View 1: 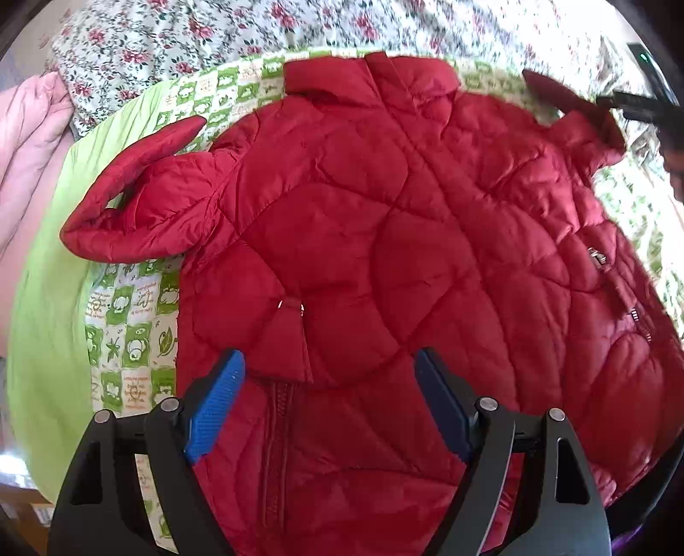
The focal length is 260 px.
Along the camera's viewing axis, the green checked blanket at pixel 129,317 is 212 mm out.
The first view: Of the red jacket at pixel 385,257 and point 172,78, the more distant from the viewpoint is point 172,78.
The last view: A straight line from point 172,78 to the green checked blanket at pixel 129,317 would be 453 mm long.
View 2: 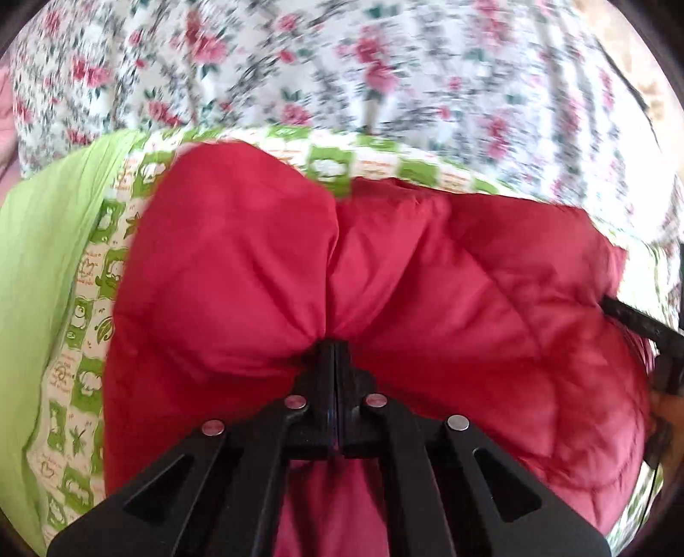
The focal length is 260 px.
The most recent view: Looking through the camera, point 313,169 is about 203 mm away.
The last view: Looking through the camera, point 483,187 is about 235 mm away.
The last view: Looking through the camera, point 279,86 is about 177 mm away.
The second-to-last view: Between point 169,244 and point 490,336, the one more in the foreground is point 490,336.
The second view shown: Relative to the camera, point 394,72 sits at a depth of 168 mm.
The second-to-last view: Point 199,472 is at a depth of 121 mm.
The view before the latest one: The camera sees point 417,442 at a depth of 137 mm.
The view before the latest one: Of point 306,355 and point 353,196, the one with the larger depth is point 353,196.
